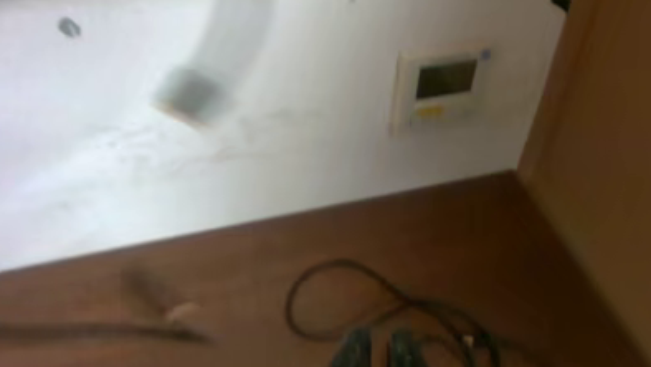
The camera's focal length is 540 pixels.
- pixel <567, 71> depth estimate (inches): 27.7
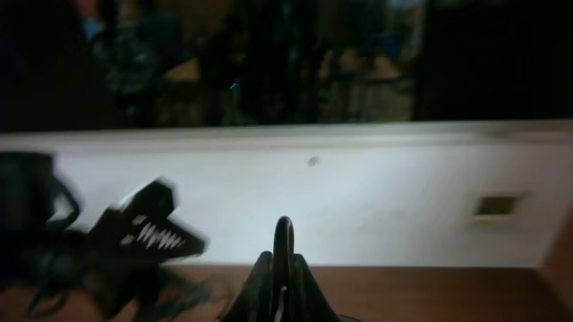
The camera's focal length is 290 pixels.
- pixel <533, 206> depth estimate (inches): 25.3
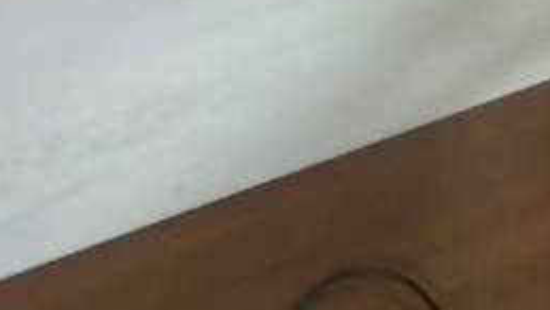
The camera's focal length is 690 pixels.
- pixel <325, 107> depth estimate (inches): 20.9
